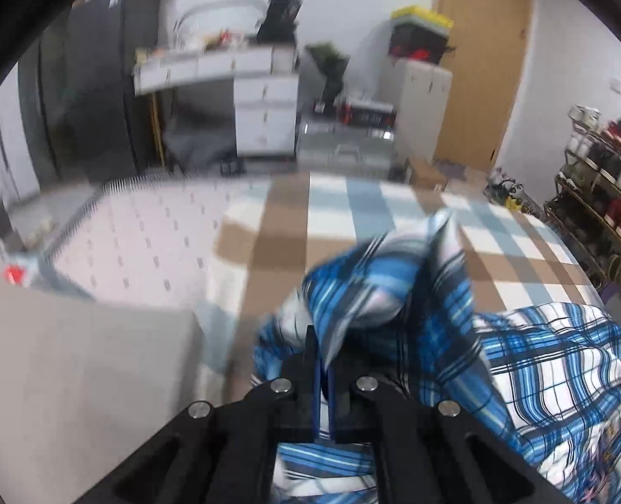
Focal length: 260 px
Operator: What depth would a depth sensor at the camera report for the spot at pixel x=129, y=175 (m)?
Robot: Relative to the camera, the spot at pixel x=129, y=175 sits at a depth of 1.29 m.
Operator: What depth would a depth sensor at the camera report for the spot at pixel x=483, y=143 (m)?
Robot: Relative to the camera, the spot at pixel x=483, y=143 sits at a depth of 1.73 m.
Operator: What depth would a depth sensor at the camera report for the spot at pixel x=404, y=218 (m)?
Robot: Relative to the camera, the spot at pixel x=404, y=218 sits at a depth of 0.37 m.
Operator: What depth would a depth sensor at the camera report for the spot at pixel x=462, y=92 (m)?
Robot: Relative to the camera, the spot at pixel x=462, y=92 sits at a depth of 1.48 m.
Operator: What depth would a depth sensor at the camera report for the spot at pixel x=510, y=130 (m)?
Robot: Relative to the camera, the spot at pixel x=510, y=130 sits at a depth of 1.60 m.
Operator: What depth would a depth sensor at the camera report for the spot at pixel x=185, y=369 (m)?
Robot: Relative to the camera, the spot at pixel x=185, y=369 sits at a depth of 0.15 m.
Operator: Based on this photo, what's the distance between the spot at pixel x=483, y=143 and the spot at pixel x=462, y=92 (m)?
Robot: The distance from the spot at pixel x=483, y=143 to the spot at pixel x=462, y=92 is 0.49 m.
